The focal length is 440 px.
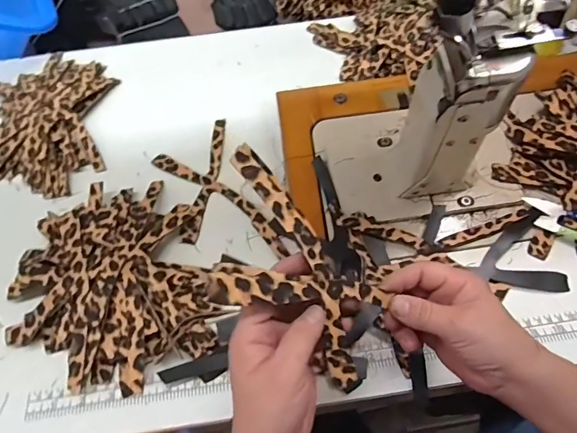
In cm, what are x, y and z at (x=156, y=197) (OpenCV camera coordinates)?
(-14.0, -1.9, 49.6)

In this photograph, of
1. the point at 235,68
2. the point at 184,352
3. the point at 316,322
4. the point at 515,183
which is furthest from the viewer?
the point at 235,68

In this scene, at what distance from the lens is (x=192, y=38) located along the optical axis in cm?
68.9

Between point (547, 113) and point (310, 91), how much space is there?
264mm

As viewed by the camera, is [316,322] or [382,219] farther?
[382,219]

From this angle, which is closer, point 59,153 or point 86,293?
point 86,293

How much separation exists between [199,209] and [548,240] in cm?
36.9

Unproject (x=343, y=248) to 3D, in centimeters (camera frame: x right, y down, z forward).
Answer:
(5.7, 3.3, 44.1)

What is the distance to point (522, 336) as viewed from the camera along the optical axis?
0.294 meters

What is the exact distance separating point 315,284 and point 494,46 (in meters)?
0.207

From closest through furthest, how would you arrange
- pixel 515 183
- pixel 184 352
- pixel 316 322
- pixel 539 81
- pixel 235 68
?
pixel 316 322
pixel 184 352
pixel 515 183
pixel 539 81
pixel 235 68

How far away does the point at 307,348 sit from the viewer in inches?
10.83

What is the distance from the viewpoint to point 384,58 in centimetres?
56.9

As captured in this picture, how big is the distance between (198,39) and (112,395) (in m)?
0.507

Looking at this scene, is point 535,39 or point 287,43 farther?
point 287,43

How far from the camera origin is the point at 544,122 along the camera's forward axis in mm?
451

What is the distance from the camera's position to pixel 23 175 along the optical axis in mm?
543

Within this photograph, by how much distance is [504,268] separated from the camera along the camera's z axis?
16.41 inches

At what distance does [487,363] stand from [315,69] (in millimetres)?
452

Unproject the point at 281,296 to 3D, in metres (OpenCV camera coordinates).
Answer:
(-0.003, 0.053, 0.286)

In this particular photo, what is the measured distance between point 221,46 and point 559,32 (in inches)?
18.53

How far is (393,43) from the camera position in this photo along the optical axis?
0.555 m

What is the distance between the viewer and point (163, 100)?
24.01 inches
